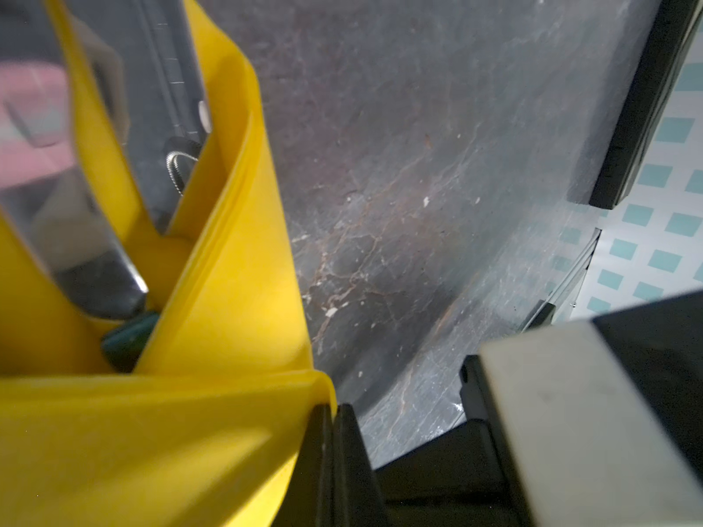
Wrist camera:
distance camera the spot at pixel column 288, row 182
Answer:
8.4 centimeters
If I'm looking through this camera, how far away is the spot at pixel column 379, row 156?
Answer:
10.7 centimeters
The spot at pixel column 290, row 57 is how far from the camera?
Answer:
7.3 centimeters
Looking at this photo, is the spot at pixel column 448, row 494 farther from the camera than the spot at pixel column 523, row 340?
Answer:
yes
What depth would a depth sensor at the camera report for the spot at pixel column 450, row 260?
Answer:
17.5 centimeters
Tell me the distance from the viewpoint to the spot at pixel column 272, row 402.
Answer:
7.8 centimeters
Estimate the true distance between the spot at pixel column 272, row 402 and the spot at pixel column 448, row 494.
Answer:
7.2 centimeters
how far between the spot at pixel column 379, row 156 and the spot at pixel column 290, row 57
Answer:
4.4 centimeters
